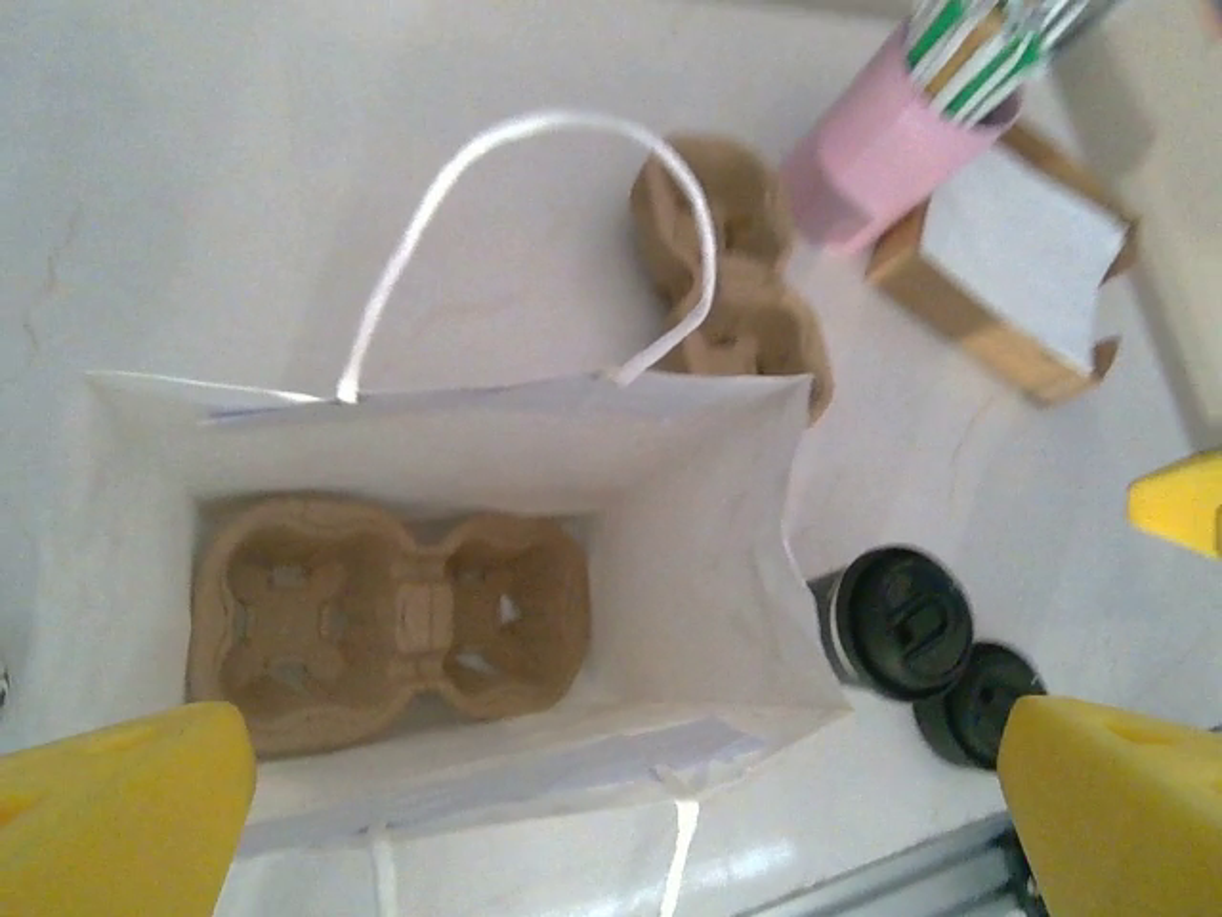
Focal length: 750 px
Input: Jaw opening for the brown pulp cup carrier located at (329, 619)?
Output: 10.1 cm
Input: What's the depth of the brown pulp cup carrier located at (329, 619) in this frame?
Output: 37.5 cm
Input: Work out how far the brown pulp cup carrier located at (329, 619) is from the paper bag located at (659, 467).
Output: 18.3 cm
